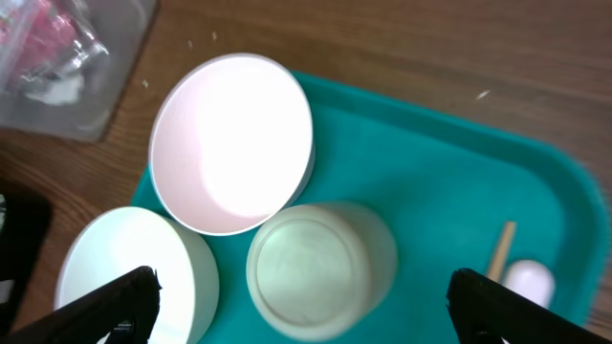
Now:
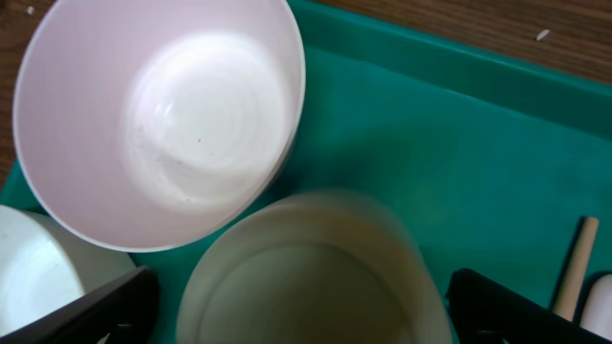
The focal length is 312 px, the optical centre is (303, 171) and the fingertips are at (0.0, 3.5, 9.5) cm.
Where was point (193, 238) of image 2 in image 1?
[248, 227]
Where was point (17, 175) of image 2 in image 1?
[145, 182]
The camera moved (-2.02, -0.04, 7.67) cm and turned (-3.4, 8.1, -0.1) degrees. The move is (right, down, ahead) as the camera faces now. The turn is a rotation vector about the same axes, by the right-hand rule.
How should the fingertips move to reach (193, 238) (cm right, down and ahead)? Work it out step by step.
Match in image 1: (248, 227)
Lens distortion: small
With the camera's turn undone = (248, 227) rotated by (3.4, -8.1, 0.1) degrees = (202, 210)
Parallax in y = 210 - 238 = -28 px
Pixels from centre = 210 - 171 = 39 px
Depth = (focal length * move down - pixels from centre * move ahead) / parallax = (312 * (-0.04) - 39 * 7.67) / (-28) = (-12.48 - 299.13) / (-28) = -311.61 / (-28) = 11.1 cm
Right of the camera = (x - centre x) * depth / focal length = (193 - 303) * 11.1 / 312 = -3.9 cm
Down from the camera = (y - centre y) * depth / focal length = (238 - 171) * 11.1 / 312 = 2.4 cm
Offset = (right, down, depth) - fingertips = (-3.9, 2.4, 11.1) - (0.0, 3.5, 9.5) = (-3.9, -1.1, 1.6) cm
If I closed now, would that point be between the fingertips? no
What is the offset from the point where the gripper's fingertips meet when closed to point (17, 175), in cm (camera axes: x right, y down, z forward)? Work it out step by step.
Match in image 1: (145, 182)
Lens distortion: small
With the camera's turn undone = (145, 182) rotated by (3.4, -8.1, 0.1) degrees = (85, 163)
Parallax in x = 85 - 17 = 68 px
Pixels from centre = 85 - 303 = -218 px
Depth = (focal length * move right - pixels from centre * move ahead) / parallax = (312 * (-2.02) - (-218) * 7.67) / 68 = (-630.24 - (-1672.06)) / 68 = 1041.82 / 68 = 15.3 cm
Right of the camera ≈ -14.2 cm
Down from the camera ≈ 0.2 cm
Offset = (right, down, depth) - fingertips = (-14.2, 0.2, 15.3) - (0.0, 3.5, 9.5) = (-14.2, -3.3, 5.8) cm
If I closed now, would that point be between the fingertips? no
